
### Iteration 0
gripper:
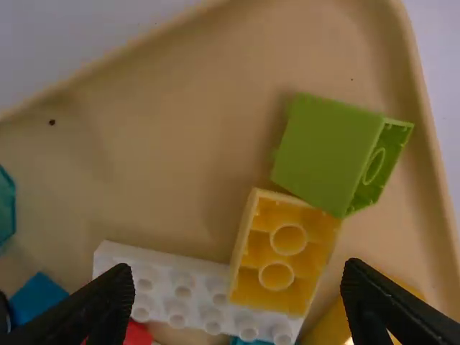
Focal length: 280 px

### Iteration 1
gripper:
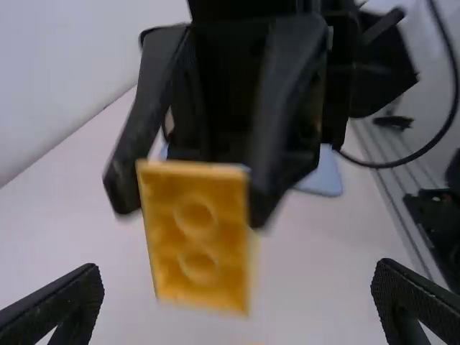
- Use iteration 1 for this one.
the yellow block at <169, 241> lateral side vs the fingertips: Left
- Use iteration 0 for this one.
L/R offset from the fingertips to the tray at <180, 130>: Left by 2.3 cm

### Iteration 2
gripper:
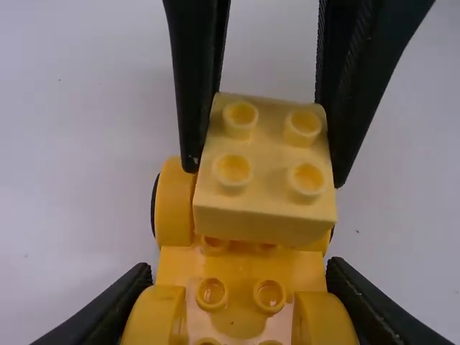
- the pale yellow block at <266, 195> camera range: 6.6 cm

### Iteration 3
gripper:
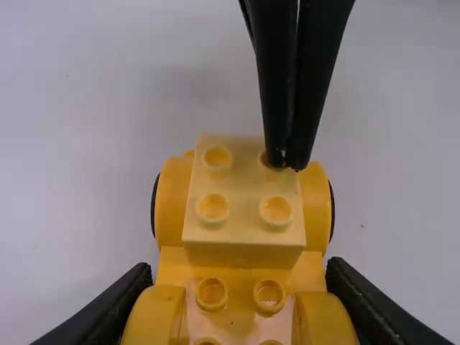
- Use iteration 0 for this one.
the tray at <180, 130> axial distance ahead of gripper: 3.8 cm

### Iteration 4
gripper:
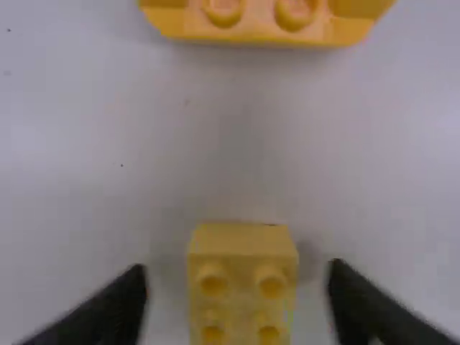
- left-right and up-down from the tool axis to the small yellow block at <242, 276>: Right by 0.1 cm, up by 1.2 cm
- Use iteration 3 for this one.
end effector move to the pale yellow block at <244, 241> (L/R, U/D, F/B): Right by 0.2 cm, up by 2.8 cm, back by 1.5 cm

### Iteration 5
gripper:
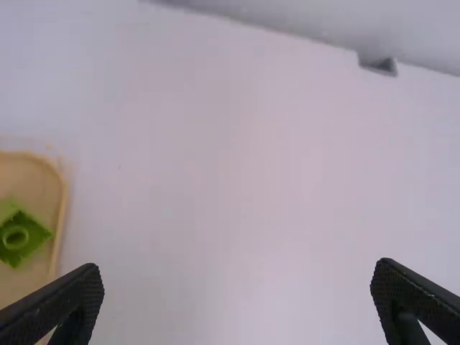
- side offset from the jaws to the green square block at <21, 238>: Left by 15.0 cm
